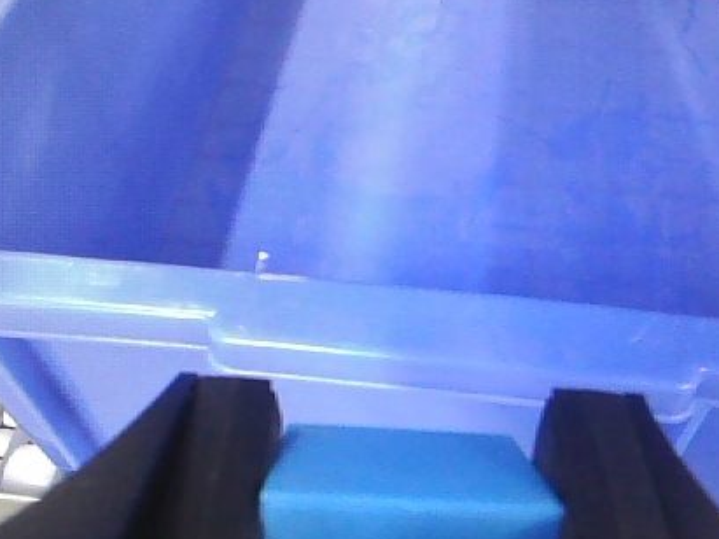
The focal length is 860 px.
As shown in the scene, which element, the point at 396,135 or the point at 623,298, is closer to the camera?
the point at 623,298

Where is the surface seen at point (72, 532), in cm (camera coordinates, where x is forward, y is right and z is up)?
(7.9, -2.5, -2.3)

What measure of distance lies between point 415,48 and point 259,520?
489mm

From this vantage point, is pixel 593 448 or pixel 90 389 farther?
pixel 90 389

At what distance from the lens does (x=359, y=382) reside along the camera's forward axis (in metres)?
0.224

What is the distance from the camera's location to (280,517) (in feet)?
0.306

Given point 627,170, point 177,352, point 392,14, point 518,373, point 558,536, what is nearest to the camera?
point 558,536

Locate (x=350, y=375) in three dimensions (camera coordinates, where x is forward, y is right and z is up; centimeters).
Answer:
(22.3, -0.2, -2.7)

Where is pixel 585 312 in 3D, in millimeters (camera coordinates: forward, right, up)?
(221, 58, -11)

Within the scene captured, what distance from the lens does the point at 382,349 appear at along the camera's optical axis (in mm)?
217

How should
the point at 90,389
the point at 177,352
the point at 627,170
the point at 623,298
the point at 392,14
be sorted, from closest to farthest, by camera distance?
the point at 177,352
the point at 90,389
the point at 623,298
the point at 627,170
the point at 392,14

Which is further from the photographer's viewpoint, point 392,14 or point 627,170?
point 392,14

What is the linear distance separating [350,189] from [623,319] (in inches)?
10.60

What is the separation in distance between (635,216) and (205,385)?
0.384 metres

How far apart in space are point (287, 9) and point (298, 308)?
397 millimetres

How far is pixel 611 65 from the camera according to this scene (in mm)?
532

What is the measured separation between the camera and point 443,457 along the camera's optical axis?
0.106m

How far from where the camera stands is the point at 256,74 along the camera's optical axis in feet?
1.754

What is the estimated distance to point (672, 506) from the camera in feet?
0.292

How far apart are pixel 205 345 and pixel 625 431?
0.148 metres

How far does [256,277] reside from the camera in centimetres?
23.2

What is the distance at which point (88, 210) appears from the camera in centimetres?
37.0

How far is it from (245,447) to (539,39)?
1.635 feet
